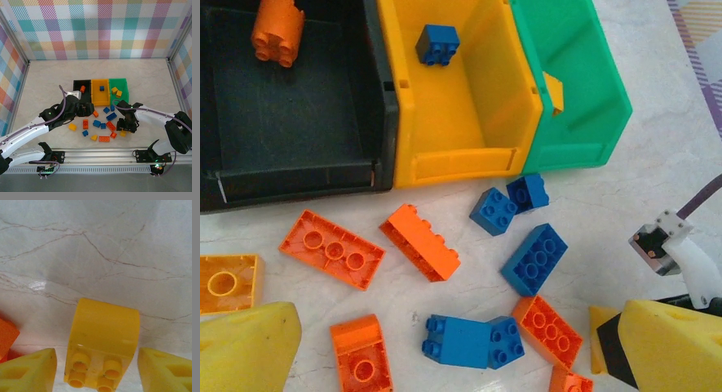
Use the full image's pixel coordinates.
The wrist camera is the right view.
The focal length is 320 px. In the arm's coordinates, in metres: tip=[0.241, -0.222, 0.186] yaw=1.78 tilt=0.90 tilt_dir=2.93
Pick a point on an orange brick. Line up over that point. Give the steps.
Orange brick: at (277, 34)
Spot straight below the gripper: (355, 315)
Gap right in the image ~ -0.080 m
Gap up in the image ~ 0.192 m
Image right, in the arm's axes = (cos(yaw), sin(yaw)) = (cos(1.78), sin(1.78)) = (-0.208, 0.978)
Image up, in the arm's axes = (-sin(yaw), cos(yaw)) = (-0.978, -0.208)
Move = gap right * image right + gap up * image up = -0.080 * (-0.208, 0.978) + 0.192 * (-0.978, -0.208) = (-0.171, -0.118) m
Target = tip + move = (0.241, -0.222) + (-0.171, -0.118) = (0.070, -0.340) m
Length of the move = sqrt((-0.171)**2 + (-0.118)**2) = 0.208 m
Lined up before the move (within 0.02 m)? 0.208 >= 0.02, so no
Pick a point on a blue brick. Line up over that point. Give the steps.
Blue brick: at (439, 43)
Spot straight below the gripper: (355, 315)
Gap right in the image ~ 0.046 m
Gap up in the image ~ 0.234 m
Image right, in the arm's axes = (cos(yaw), sin(yaw)) = (cos(1.78), sin(1.78)) = (-0.208, 0.978)
Image up, in the arm's axes = (-sin(yaw), cos(yaw)) = (-0.978, -0.208)
Move = gap right * image right + gap up * image up = 0.046 * (-0.208, 0.978) + 0.234 * (-0.978, -0.208) = (-0.238, -0.004) m
Target = tip + move = (0.241, -0.222) + (-0.238, -0.004) = (0.003, -0.226) m
Length of the move = sqrt((-0.238)**2 + (-0.004)**2) = 0.238 m
Lined up before the move (within 0.02 m)? 0.238 >= 0.02, so no
